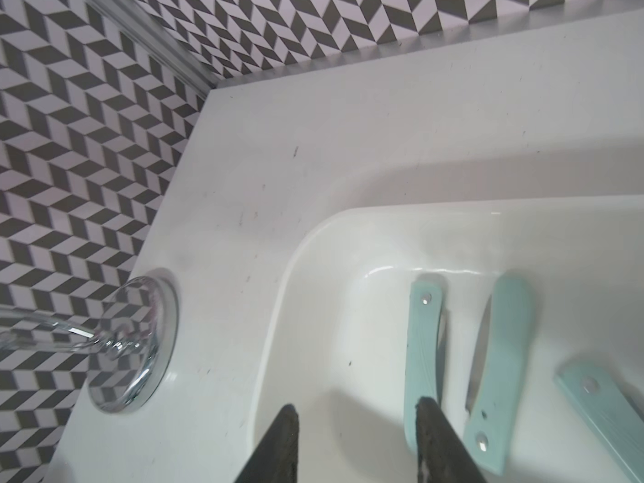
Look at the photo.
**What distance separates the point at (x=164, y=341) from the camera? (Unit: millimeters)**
328

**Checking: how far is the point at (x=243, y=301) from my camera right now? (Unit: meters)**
0.296

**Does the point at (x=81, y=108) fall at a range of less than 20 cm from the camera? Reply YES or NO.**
NO

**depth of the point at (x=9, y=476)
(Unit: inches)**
16.6

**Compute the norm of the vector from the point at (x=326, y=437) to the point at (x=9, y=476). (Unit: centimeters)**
50.5

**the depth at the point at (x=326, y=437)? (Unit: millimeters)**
209

